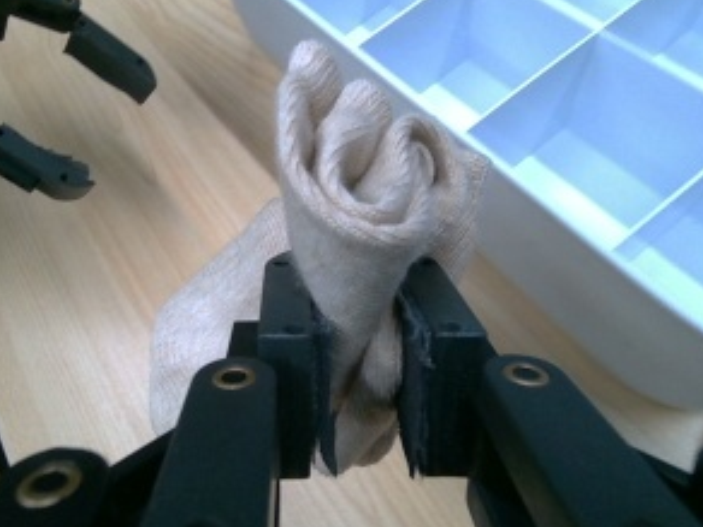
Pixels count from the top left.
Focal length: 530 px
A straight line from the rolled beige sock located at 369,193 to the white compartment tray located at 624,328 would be 0.118 metres long.
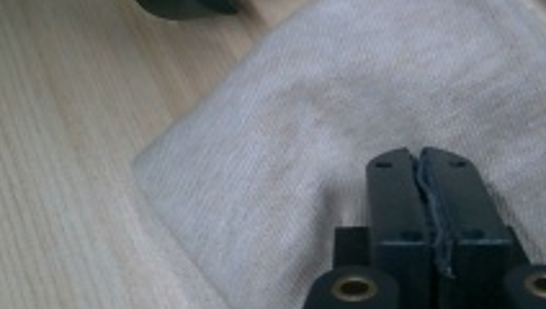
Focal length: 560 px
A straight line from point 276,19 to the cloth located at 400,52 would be 0.053 metres long.
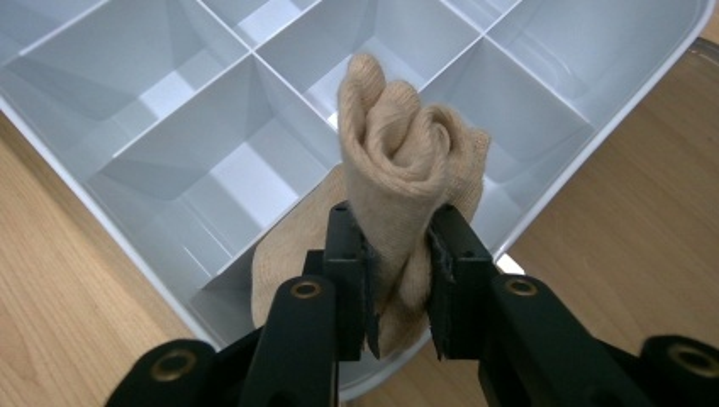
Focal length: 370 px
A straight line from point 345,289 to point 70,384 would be 0.179 metres long.
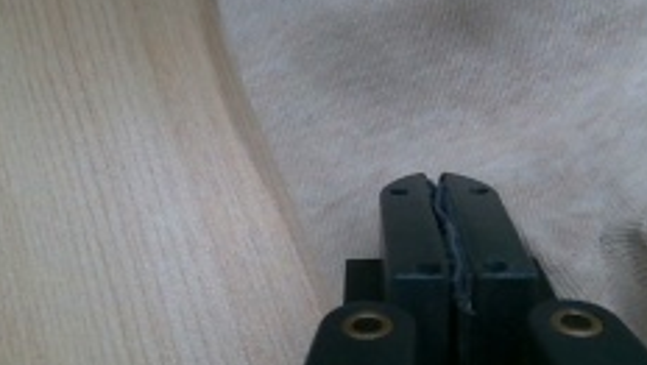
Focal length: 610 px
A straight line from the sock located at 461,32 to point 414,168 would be 0.034 metres long.
